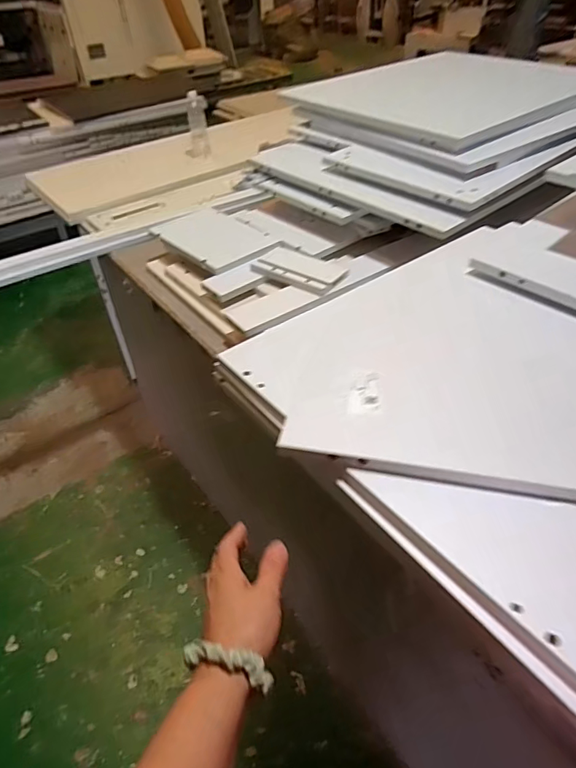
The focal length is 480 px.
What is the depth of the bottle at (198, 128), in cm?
172.8
